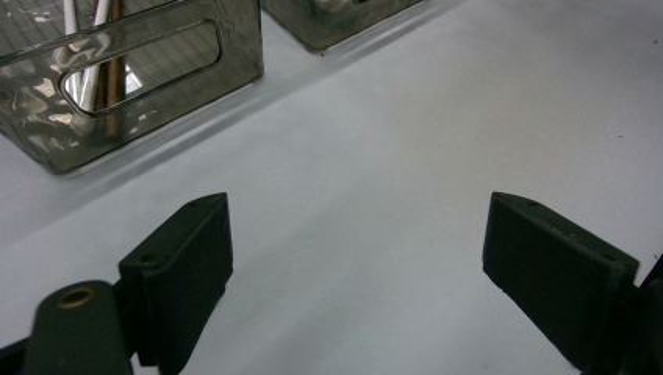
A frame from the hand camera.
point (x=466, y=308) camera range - 18.7 centimeters
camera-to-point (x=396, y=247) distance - 20.0 centimeters
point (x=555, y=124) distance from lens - 26.1 centimeters
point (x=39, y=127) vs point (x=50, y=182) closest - point (x=39, y=127)
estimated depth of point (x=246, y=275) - 18.3 centimeters
